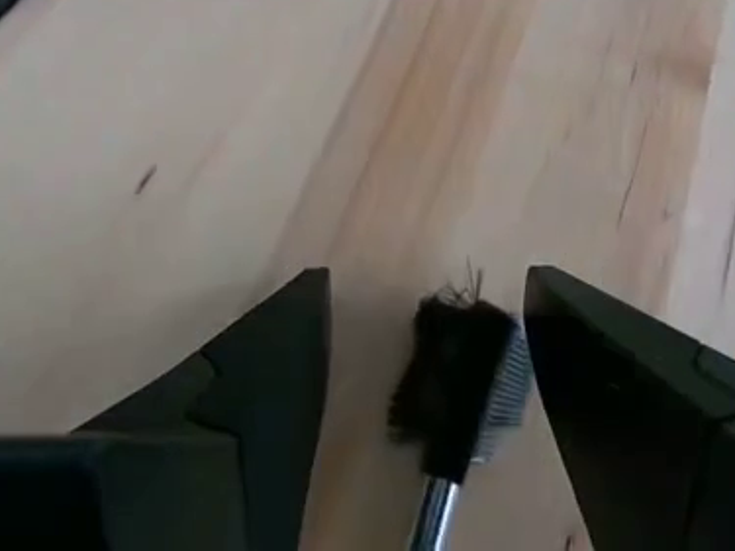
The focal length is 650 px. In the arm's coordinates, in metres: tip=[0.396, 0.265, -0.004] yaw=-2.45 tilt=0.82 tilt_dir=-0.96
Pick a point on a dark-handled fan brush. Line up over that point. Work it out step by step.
Dark-handled fan brush: pixel (459, 397)
Going straight down, the gripper lands at: (439, 312)
Error right in the picture ≈ 0.002 m
Error up in the picture ≈ -0.015 m
Picture right, in the arm's axes = (cos(yaw), sin(yaw)) = (cos(-2.45), sin(-2.45)) = (-0.770, -0.638)
Picture up, in the arm's axes = (-sin(yaw), cos(yaw)) = (0.638, -0.770)
Move = error right · picture right + error up · picture up = 0.002 · (-0.770, -0.638) + (-0.015) · (0.638, -0.770) = (-0.011, 0.010) m
New position = tip + move = (0.396, 0.265) + (-0.011, 0.010) = (0.385, 0.275) m
Length of the move = √((-0.011)² + 0.010²) = 0.015 m
Already lined up (within 0.02 m)? 0.015 < 0.02, so yes
